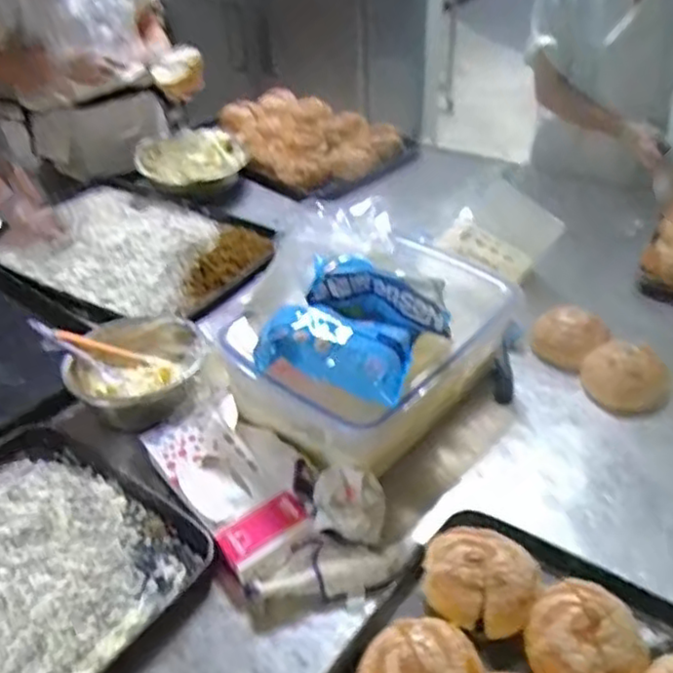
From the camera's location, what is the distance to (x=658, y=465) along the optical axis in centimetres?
93.3

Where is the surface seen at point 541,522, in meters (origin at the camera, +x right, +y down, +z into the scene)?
(0.272, 0.246, 0.909)

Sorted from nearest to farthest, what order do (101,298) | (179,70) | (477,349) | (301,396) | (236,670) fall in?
(236,670), (301,396), (477,349), (101,298), (179,70)

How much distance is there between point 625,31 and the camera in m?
1.534

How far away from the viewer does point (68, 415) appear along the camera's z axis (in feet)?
3.422

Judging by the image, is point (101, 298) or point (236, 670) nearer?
point (236, 670)

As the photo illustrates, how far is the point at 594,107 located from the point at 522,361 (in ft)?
2.820

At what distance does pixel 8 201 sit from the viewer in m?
1.415

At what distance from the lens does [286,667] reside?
741 mm

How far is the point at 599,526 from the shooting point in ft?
2.920

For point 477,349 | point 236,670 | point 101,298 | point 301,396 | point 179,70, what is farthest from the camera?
point 179,70

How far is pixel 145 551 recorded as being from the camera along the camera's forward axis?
0.845 meters

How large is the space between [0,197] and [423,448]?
1.013 meters

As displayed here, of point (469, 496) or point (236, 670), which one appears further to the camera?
point (469, 496)

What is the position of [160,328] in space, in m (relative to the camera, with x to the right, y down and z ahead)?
(-0.285, -0.013, 1.114)

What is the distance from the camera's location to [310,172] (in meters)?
1.600

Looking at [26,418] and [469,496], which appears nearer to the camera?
[469,496]

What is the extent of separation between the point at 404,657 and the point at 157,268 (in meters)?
0.893

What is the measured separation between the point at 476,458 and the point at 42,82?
1.479m

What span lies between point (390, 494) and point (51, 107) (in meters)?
1.226

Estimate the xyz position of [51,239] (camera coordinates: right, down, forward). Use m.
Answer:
(-0.581, -0.198, 1.400)

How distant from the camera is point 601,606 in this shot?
706mm

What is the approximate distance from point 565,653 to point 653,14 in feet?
4.563
